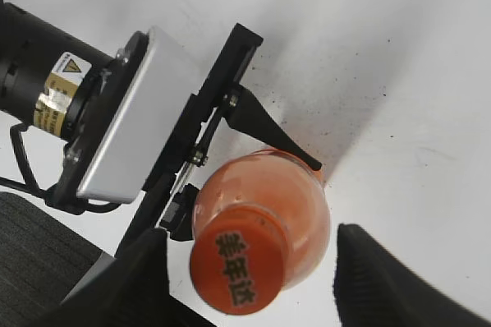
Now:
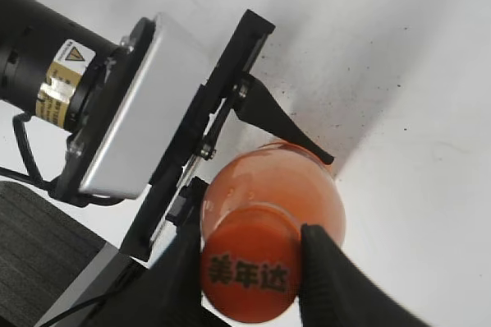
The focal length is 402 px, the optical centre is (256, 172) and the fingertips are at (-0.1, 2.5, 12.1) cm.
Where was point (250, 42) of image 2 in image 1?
[239, 54]
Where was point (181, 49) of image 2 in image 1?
[174, 60]
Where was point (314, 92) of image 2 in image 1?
[304, 101]
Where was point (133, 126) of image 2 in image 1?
[128, 134]
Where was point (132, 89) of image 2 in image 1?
[127, 99]
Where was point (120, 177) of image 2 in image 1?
[116, 181]
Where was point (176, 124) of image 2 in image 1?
[169, 132]
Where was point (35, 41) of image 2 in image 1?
[34, 54]
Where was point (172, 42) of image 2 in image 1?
[165, 54]
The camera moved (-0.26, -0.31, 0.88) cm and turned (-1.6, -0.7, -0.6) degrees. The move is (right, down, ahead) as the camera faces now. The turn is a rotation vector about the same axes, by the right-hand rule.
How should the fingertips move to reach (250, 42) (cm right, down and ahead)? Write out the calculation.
Match in image 1: (239, 54)
Lens distortion: small
Without the rotation = (239, 54) rotated by (1.6, 0.7, 0.6) degrees = (245, 42)
Shift in x = 245 - 250 = -5 px, too small to triangulate
Depth ≈ 22.8 cm
Right of the camera = (x - centre x) · depth / focal length = (250 - 256) · 22.8 / 402 = -0.3 cm
Down from the camera = (y - centre y) · depth / focal length = (42 - 172) · 22.8 / 402 = -7.4 cm
From the fingertips = (right, down, depth) - fingertips = (-0.3, -7.4, 22.8) - (-0.1, 2.5, 12.1) = (-0.2, -9.9, 10.7) cm
Would the fingertips close on that exact spot? no
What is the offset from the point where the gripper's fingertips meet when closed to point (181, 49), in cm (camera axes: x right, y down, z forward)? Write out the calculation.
Match in image 1: (174, 60)
Lens distortion: small
Without the rotation = (174, 60) rotated by (1.6, 0.7, 0.6) degrees = (180, 47)
Shift in y = 47 - 49 = -2 px, too small to triangulate
Depth ≈ 14.9 cm
Right of the camera = (x - centre x) · depth / focal length = (181 - 256) · 14.9 / 402 = -2.8 cm
Down from the camera = (y - centre y) · depth / focal length = (49 - 172) · 14.9 / 402 = -4.6 cm
From the fingertips = (right, down, depth) - fingertips = (-2.8, -4.6, 14.9) - (-0.1, 2.5, 12.1) = (-2.7, -7.1, 2.8) cm
Would the fingertips close on that exact spot? no
